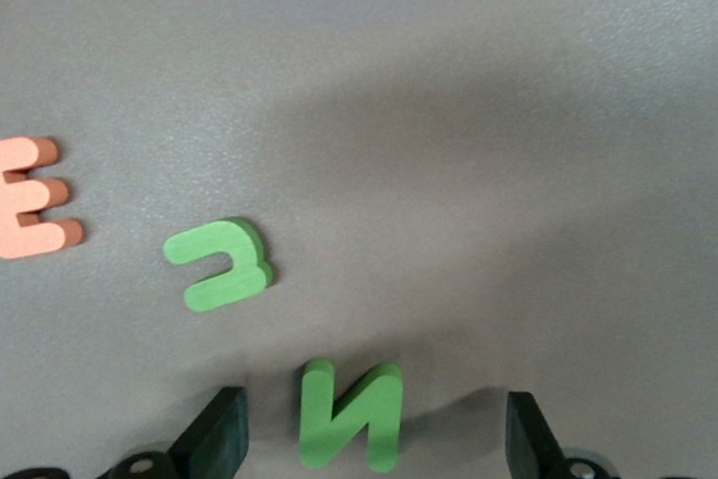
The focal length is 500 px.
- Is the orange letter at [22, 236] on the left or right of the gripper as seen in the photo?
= left
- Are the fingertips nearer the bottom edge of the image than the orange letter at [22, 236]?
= yep
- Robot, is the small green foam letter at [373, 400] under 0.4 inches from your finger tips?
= nope
